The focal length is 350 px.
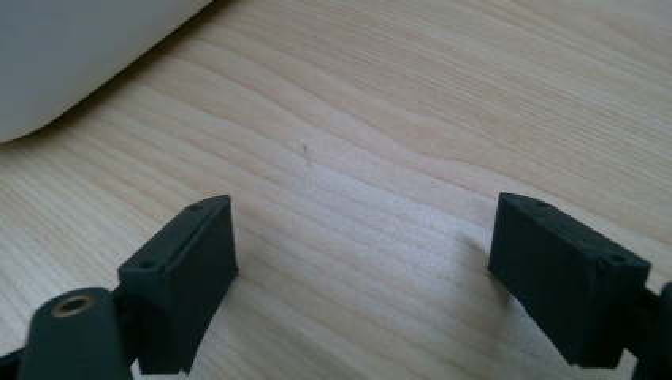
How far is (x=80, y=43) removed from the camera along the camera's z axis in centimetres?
11.5

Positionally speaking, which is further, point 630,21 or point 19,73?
point 630,21

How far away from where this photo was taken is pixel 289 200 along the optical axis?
0.117m

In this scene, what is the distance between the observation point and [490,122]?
0.435 feet

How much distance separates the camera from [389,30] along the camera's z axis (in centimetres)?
15.7

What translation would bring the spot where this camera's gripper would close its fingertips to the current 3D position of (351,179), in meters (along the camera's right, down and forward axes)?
(-0.003, -0.012, 0.008)

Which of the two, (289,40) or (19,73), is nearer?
(19,73)

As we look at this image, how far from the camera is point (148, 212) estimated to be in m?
0.114

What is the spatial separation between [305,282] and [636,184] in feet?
0.396

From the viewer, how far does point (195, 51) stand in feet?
0.490

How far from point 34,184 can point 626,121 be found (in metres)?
0.221

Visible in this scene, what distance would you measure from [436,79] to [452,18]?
0.042 metres

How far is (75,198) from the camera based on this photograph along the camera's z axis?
0.381ft

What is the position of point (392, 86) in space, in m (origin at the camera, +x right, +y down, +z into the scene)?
(0.024, -0.043, 0.141)

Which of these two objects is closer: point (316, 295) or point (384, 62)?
point (316, 295)

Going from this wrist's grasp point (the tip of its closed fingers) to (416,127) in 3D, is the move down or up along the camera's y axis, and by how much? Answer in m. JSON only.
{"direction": "up", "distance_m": 0.032}

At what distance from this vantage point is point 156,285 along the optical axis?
0.193 feet

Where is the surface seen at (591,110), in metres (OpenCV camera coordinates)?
(0.103, -0.032, 0.136)

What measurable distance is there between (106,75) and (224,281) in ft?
0.323

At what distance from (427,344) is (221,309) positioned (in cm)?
6.0

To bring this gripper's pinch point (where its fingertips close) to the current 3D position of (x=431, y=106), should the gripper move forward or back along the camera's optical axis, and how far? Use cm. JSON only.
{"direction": "forward", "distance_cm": 2.4}

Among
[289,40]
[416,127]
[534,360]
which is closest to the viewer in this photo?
[534,360]

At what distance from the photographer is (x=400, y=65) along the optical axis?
0.480 feet

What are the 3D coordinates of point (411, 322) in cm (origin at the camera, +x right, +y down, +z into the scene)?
(2.2, 3.8, 9.9)

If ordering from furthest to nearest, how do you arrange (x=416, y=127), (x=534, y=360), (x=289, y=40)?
(x=289, y=40) → (x=416, y=127) → (x=534, y=360)

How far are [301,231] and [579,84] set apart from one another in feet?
0.428

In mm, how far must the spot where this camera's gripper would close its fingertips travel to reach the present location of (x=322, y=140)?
34
